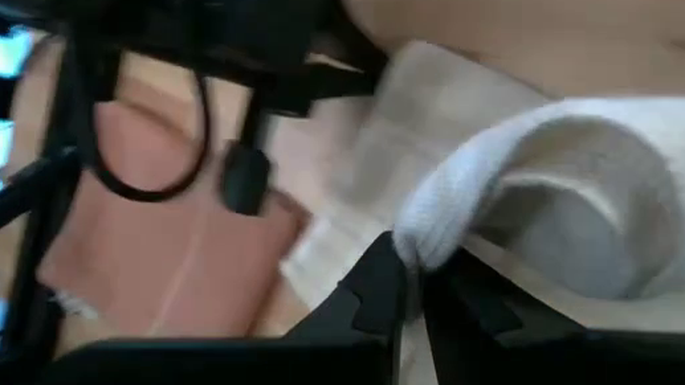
From where this photo was taken, how far away is the point at (371,170)?
[a] 27.4 cm
[b] 19.0 cm
[c] 13.1 cm
a
When you look at this photo, can you tell me which of the two, the point at (210,277) or the point at (41,307), is positioned farther away from the camera that took it?
[a] the point at (41,307)
[b] the point at (210,277)
a
What depth would a depth sensor at the camera report for the point at (107,319)?
[a] 66.2 cm
[b] 167.9 cm
[c] 41.6 cm
[d] 105.4 cm
c
depth of the point at (599,20)
[a] 20.4 cm
[b] 10.4 cm
a
Find the depth of the point at (596,41).
[a] 4.8 cm
[b] 2.3 cm
[c] 20.5 cm
[d] 9.9 cm
c
What's the depth to the point at (545,42)?
[a] 21.8 cm
[b] 10.7 cm
a
